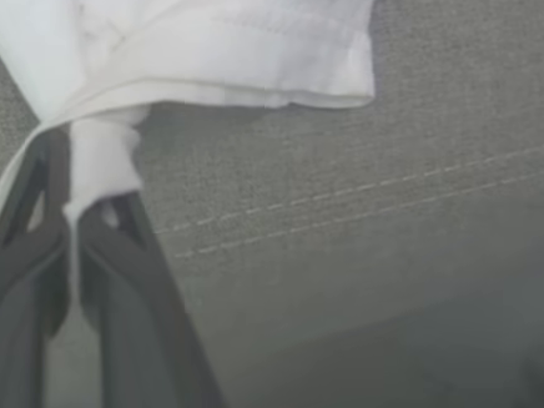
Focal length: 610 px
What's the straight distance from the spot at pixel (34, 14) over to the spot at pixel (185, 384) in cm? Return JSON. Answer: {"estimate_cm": 9.1}
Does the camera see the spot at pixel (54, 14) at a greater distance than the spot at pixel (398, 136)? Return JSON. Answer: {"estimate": false}
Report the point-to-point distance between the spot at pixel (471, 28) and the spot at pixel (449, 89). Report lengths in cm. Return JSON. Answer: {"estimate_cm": 1.9}
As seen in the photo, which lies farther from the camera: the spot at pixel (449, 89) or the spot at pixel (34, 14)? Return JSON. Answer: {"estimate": "spot at pixel (449, 89)"}
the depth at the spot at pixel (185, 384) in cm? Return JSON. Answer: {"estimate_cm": 6.5}
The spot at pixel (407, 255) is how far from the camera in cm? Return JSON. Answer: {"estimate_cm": 21.2}
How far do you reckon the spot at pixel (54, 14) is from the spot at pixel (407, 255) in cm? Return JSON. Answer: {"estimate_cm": 13.6}
